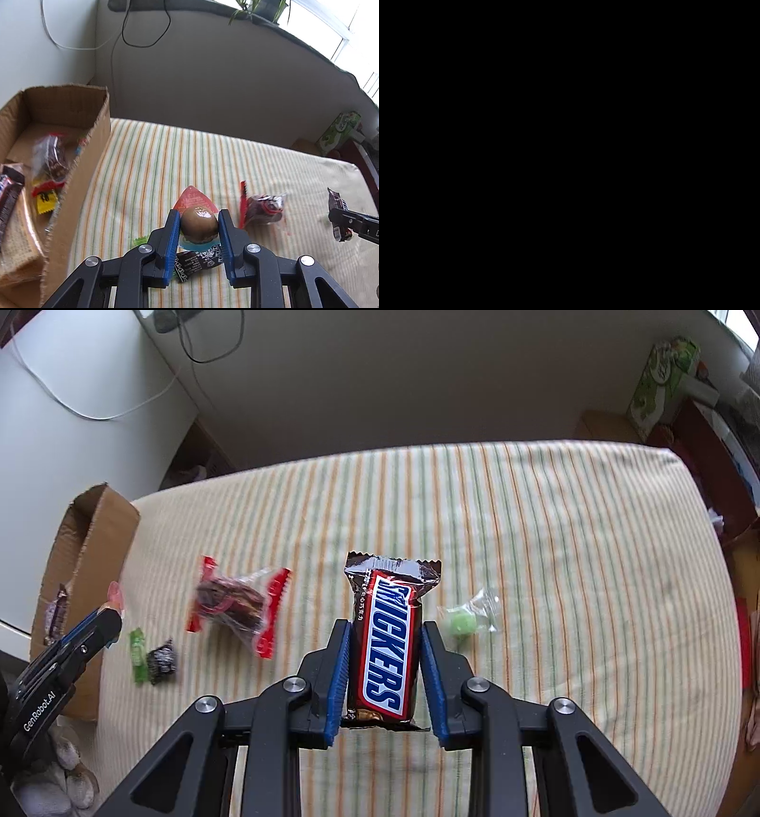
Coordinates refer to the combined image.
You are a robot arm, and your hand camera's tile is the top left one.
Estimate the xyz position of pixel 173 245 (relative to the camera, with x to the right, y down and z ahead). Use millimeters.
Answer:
(-9, 46, 82)

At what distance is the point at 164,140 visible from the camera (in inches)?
9.31

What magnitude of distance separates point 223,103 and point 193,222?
2.016 feet

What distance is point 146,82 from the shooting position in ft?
1.918

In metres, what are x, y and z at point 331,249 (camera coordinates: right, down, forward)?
(0.213, 0.139, 0.175)

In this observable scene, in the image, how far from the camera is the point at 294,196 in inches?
8.84

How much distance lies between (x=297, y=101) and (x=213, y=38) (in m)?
0.432

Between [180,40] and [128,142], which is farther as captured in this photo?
[180,40]

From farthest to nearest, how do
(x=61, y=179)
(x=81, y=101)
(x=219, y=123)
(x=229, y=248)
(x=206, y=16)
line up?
(x=219, y=123) → (x=206, y=16) → (x=81, y=101) → (x=61, y=179) → (x=229, y=248)

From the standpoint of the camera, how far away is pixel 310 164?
11.17 inches

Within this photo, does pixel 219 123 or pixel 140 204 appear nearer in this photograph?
pixel 140 204

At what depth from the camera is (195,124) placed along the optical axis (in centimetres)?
73.5

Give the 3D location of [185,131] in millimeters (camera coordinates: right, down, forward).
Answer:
(-7, -33, 257)

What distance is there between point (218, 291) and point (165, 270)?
10.8 cm

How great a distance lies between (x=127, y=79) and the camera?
569 millimetres

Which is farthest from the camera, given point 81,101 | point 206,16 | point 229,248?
point 206,16

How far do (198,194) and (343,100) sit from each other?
89.4 cm

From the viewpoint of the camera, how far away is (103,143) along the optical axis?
0.635ft

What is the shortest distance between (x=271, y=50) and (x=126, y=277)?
2.147 feet

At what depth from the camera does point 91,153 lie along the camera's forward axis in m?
0.153

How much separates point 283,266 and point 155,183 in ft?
0.511

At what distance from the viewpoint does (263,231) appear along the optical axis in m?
0.181

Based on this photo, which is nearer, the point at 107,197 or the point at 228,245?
the point at 228,245
